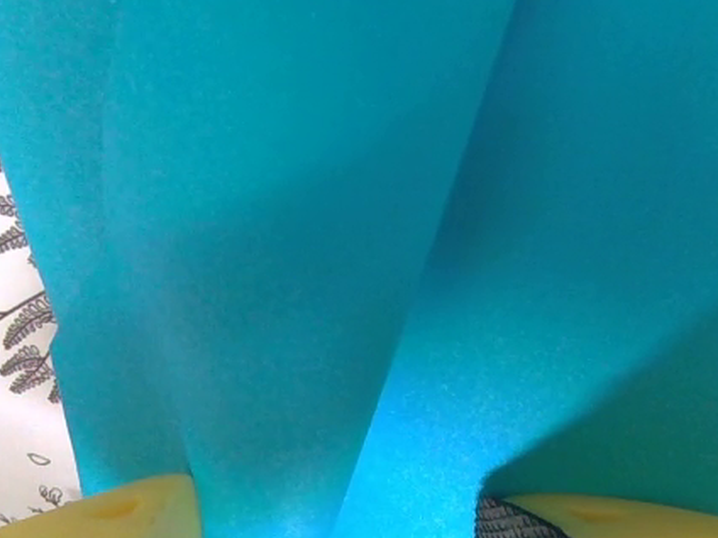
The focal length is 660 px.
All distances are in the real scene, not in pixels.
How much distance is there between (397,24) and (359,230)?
22mm

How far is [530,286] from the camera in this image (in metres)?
0.071

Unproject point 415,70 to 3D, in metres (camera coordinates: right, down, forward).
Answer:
(0.005, -0.019, 0.062)

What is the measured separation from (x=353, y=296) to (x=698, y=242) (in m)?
0.036

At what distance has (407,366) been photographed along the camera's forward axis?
0.261ft

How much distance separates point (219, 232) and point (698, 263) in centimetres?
5.1

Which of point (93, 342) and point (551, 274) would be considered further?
point (93, 342)

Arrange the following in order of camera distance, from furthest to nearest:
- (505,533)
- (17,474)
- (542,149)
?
(17,474) → (505,533) → (542,149)

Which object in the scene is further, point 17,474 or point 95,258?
point 17,474

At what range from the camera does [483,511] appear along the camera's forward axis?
8.7 cm

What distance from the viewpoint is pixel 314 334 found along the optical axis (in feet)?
0.262

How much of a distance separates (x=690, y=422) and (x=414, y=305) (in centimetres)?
3.3

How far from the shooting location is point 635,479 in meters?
0.079

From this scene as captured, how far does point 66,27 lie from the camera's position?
7.0 centimetres

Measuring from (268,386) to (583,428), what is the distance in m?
0.039

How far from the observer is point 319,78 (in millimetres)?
65

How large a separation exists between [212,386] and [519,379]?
1.53 inches

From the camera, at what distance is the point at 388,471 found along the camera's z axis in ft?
0.291

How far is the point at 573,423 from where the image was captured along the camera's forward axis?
78mm

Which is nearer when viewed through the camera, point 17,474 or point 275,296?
point 275,296

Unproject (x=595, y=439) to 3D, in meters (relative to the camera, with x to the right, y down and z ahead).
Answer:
(0.028, 0.020, 0.078)

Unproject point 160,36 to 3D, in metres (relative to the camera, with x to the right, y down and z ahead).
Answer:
(-0.021, -0.024, 0.067)

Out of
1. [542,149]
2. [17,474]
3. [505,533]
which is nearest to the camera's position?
[542,149]
